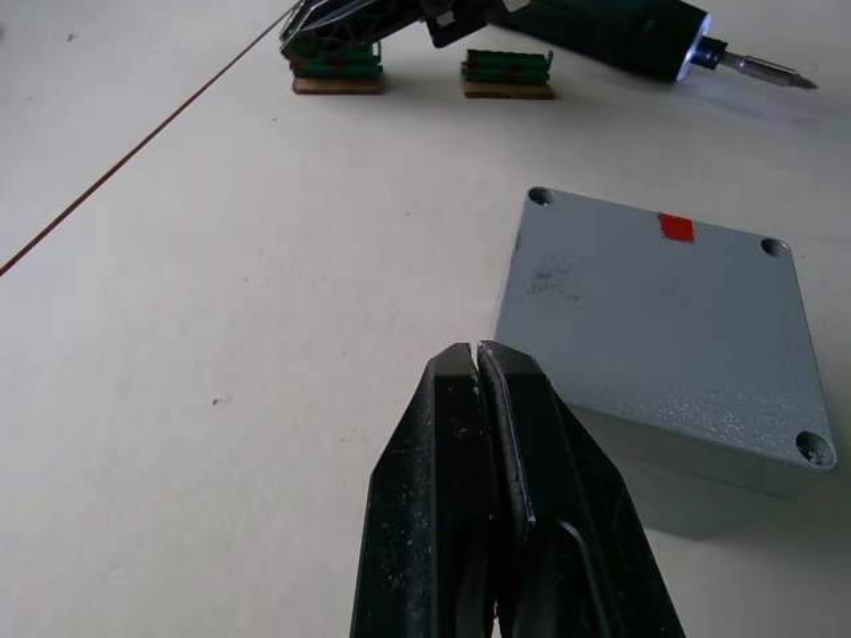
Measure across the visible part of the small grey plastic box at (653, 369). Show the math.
True size ≈ 7.4 cm
Opposite edges: (495, 335), (825, 408)
Size in pixels = √((825 - 495)² + (408 - 335)²) = 338 px
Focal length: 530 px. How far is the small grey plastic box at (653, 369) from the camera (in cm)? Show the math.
Distance = focal length × true size / size in pixels = 530 × 7.4 / 338 = 11.6 cm
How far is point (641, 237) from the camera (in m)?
0.143
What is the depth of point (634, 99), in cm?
28.9
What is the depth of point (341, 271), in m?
0.203
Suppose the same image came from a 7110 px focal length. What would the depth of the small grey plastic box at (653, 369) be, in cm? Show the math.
Distance = focal length × true size / size in pixels = 7110 × 7.4 / 338 = 155.7 cm
